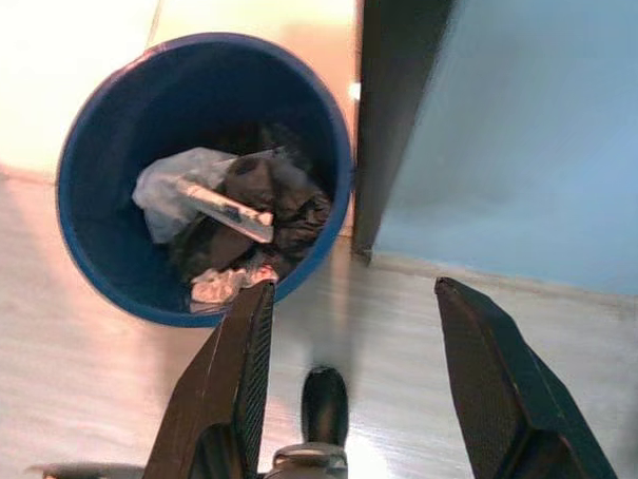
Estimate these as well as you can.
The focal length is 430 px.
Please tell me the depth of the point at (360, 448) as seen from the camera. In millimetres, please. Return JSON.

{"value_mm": 601}

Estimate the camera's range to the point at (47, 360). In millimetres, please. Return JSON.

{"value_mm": 681}

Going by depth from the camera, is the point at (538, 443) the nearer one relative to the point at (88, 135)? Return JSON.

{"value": true}

